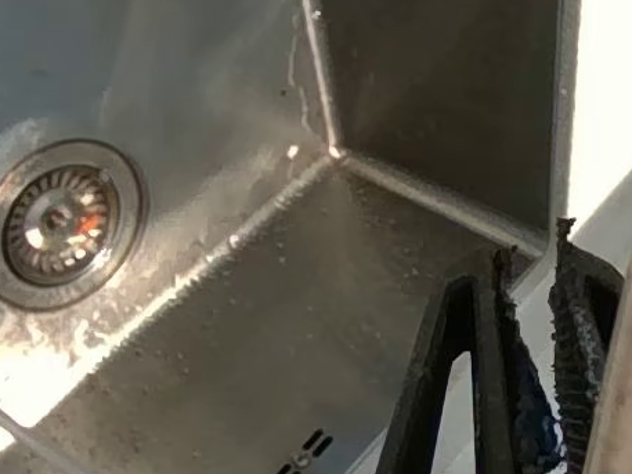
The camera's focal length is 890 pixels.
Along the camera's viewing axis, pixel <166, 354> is 65.8 centimeters out.
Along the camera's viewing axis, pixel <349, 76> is 70.0 centimeters out.
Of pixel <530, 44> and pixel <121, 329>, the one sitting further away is pixel <121, 329>.
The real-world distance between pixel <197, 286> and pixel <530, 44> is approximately 30.4 centimeters.
